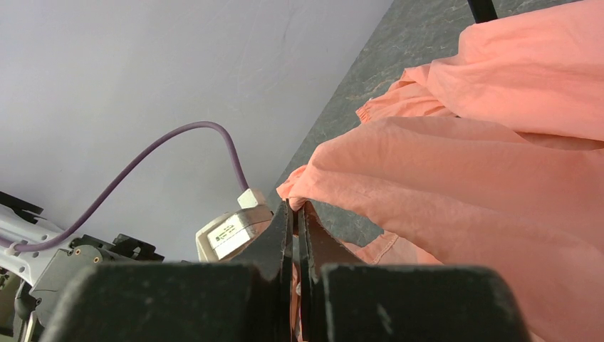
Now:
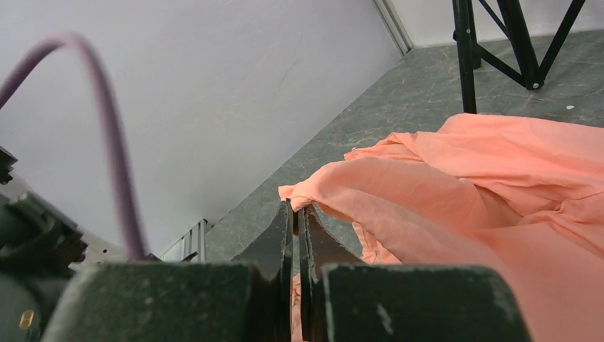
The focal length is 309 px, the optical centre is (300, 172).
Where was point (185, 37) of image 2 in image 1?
[168, 29]
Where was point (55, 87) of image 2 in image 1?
[75, 121]
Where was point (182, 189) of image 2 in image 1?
[220, 183]
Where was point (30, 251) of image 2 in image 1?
moved
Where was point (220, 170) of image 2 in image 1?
[250, 155]
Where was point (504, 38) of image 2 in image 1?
out of view
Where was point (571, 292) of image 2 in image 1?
out of view
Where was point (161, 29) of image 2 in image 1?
[142, 30]
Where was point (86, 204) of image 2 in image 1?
[142, 217]
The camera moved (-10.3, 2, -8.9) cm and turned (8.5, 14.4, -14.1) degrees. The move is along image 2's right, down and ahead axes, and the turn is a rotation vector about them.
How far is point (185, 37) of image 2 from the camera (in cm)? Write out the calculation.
Same point in image 1: (168, 29)
Lens distortion: small
Corrected for the turn = (168, 29) rotated by (-8.5, -14.4, 14.1) degrees = (116, 28)
Parallax in x = 116 - 185 = -69 px
Pixels from centre = 116 - 300 = -184 px
Depth = (focal length * move right - pixels from centre * move ahead) / parallax = (309 * (-10.3) - (-184) * (-8.9)) / (-69) = (-3182.7 - 1637.6) / (-69) = -4820.3 / (-69) = 69.9 cm
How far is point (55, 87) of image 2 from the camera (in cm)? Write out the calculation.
Same point in image 1: (75, 121)
Lens distortion: small
Corrected for the turn = (75, 121) rotated by (-8.5, -14.4, 14.1) degrees = (-42, 85)
Parallax in x = -42 - 55 = -97 px
Pixels from centre = -42 - 300 = -342 px
Depth = (focal length * move right - pixels from centre * move ahead) / parallax = (309 * (-10.3) - (-342) * (-8.9)) / (-97) = (-3182.7 - 3043.8) / (-97) = -6226.5 / (-97) = 64.2 cm
